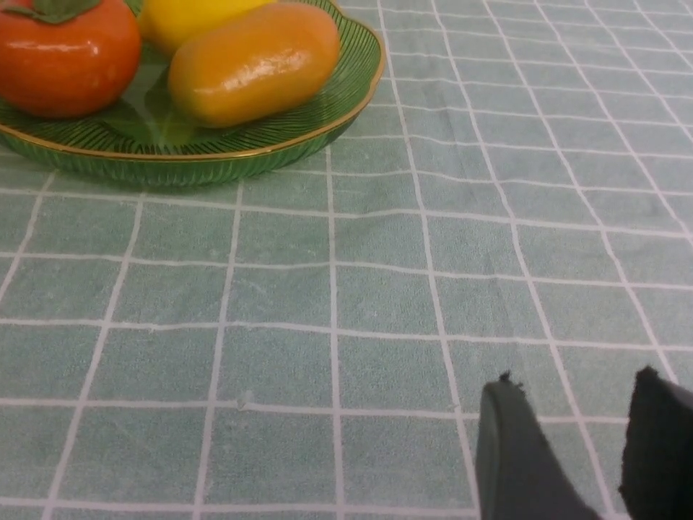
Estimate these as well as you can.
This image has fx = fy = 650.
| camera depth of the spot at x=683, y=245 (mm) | 347 |
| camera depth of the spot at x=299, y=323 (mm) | 282 |
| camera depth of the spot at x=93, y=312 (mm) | 275 |
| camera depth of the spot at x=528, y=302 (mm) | 306 |
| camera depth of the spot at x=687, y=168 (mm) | 401 |
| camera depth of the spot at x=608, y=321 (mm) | 302 |
